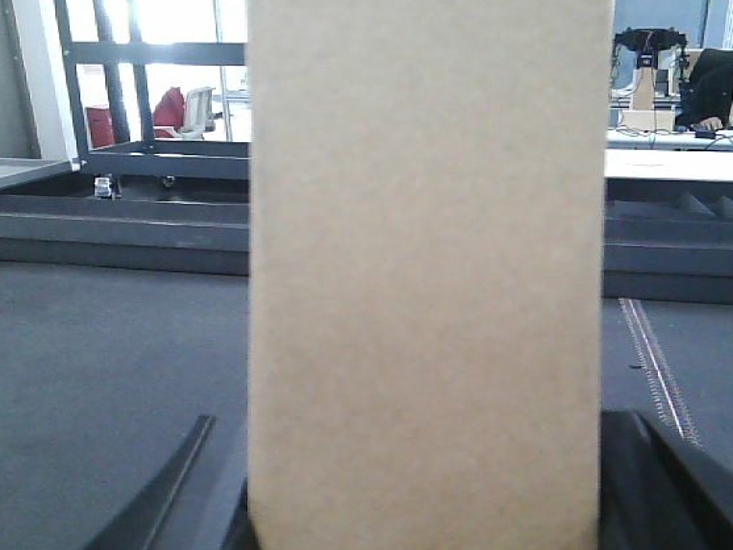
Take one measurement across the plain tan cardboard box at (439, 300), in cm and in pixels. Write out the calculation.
Actual span ≈ 4.7 cm
Opposite edges: (250, 300), (600, 300)
Span in pixels = 600 - 250 = 350 px
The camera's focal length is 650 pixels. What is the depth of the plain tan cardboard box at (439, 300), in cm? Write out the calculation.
Distance from the camera = focal length × actual span / span in pixels = 650 × 4.7 / 350 = 8.7 cm
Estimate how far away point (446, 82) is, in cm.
8.5
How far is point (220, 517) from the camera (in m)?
0.082
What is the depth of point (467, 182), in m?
0.086
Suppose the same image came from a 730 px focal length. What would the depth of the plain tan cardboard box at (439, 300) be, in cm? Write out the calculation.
Distance from the camera = focal length × actual span / span in pixels = 730 × 4.7 / 350 = 9.8 cm
